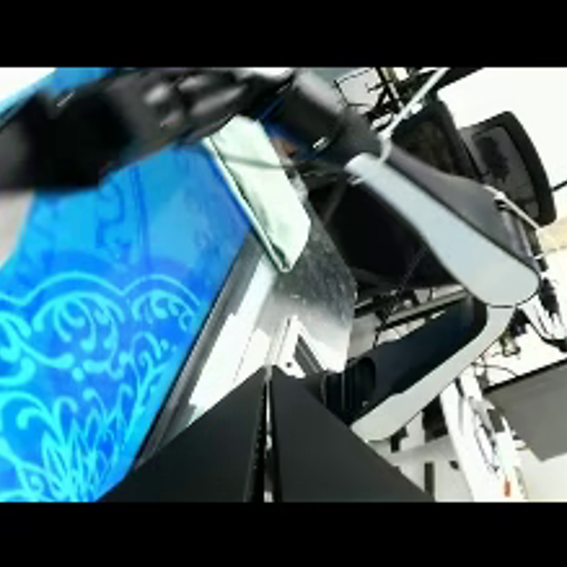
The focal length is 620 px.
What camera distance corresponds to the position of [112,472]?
56.9 centimetres

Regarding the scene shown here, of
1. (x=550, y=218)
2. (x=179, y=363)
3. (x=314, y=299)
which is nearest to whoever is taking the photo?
(x=179, y=363)

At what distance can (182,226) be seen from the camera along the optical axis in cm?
81.4

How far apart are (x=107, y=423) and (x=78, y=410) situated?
36 mm

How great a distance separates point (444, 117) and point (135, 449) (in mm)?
1271

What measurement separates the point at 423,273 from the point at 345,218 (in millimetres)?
265

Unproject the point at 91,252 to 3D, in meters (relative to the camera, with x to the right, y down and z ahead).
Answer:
(-0.200, -0.033, 0.646)

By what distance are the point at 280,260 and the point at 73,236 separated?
404mm

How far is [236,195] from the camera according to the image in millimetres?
933

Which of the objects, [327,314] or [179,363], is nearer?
[179,363]

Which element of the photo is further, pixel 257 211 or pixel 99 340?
pixel 257 211

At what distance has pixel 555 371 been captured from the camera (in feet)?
4.777

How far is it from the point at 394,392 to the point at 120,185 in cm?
39.7

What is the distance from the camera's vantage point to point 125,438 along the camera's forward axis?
599 millimetres

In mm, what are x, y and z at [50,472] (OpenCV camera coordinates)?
(-193, 157, 507)

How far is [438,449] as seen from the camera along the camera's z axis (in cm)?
204.7

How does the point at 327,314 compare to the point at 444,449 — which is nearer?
the point at 327,314

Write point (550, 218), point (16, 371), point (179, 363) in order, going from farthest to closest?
point (550, 218) → point (179, 363) → point (16, 371)

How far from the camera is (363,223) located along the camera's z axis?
1.759m

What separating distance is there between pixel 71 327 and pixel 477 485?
1.372 metres

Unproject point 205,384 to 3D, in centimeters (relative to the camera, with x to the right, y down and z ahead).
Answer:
(-9.1, 11.9, 72.6)

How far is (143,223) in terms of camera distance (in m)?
0.742

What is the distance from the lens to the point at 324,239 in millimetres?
1230
